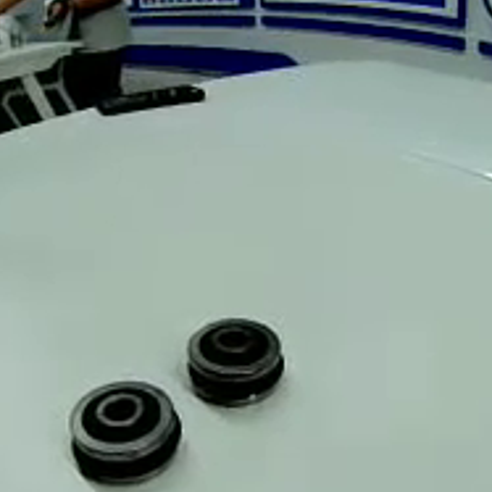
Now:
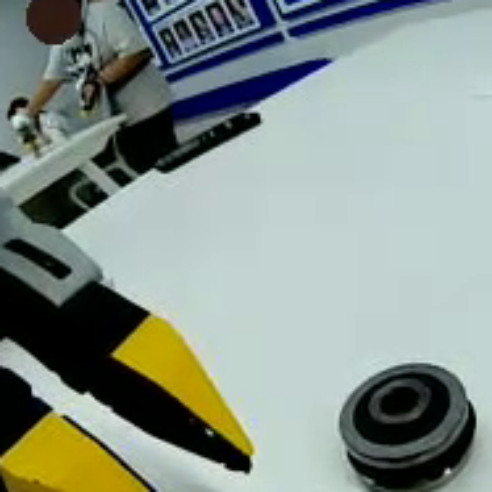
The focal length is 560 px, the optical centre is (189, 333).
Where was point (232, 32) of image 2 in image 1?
[210, 0]
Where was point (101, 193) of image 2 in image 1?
[31, 109]
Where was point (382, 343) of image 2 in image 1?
[235, 304]
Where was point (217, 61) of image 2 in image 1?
[184, 21]
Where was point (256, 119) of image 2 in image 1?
[199, 96]
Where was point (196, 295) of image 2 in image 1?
[103, 227]
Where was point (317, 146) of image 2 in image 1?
[242, 139]
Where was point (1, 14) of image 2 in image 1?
out of view
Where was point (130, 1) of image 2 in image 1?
out of view
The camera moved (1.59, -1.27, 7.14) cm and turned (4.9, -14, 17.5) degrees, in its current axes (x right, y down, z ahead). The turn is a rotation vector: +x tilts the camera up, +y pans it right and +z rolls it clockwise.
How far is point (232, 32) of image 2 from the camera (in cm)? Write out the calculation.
Match in image 1: (210, 0)
Lens distortion: too large to triangulate
Depth by eye ≈ 284.0 cm
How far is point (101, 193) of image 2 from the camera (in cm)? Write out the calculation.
Match in image 1: (31, 109)
Lens distortion: too large to triangulate
Depth by eye ≈ 210.9 cm
